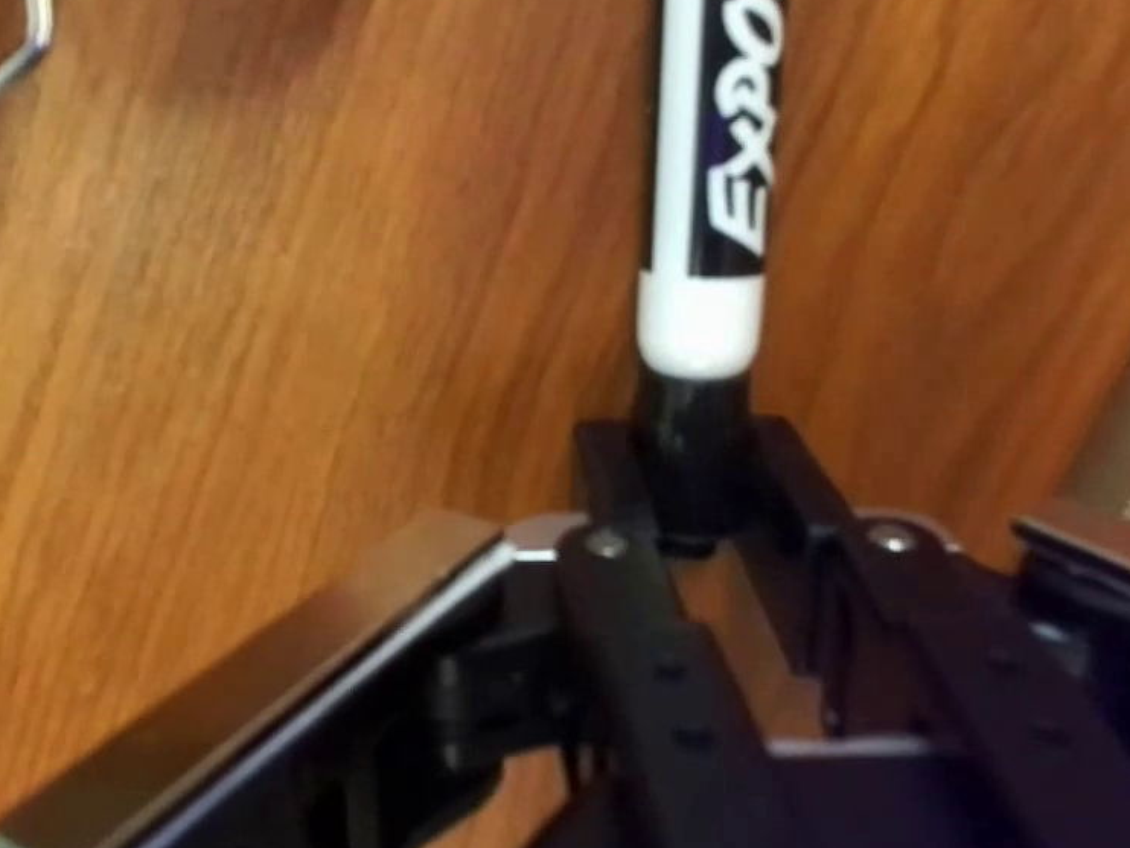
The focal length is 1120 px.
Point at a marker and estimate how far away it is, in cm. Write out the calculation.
Position in the image: (730, 87)
Edges: (653, 177), (772, 185)
Size in the image = sqrt((772 - 653)**2 + (185 - 177)**2) = 119 px
True size ~ 1.5 cm
Distance = focal length * true size / size in the image = 1120 * 1.5 / 119 = 14.1 cm
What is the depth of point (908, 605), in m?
0.110
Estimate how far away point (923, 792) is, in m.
0.088
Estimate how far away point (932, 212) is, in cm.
16.3
